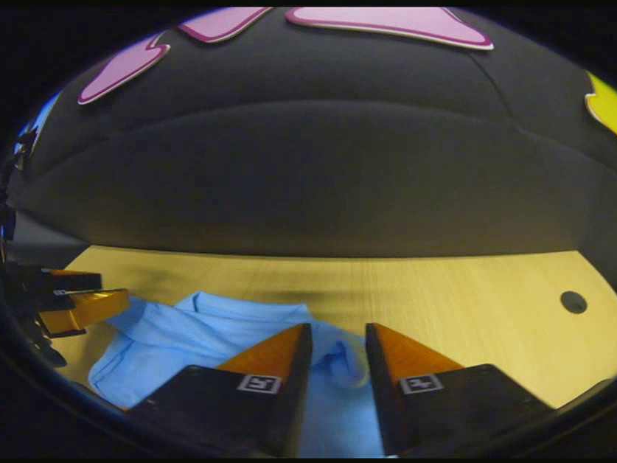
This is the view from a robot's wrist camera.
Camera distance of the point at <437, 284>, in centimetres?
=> It's 27.3 cm away.
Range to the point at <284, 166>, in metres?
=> It's roughly 0.212 m from the lens.
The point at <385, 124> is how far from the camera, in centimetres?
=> Depth: 16.7 cm.
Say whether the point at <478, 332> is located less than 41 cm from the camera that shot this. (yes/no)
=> Yes
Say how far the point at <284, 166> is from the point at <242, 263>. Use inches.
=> Looks like 8.1 in.
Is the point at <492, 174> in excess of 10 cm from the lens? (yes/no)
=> Yes
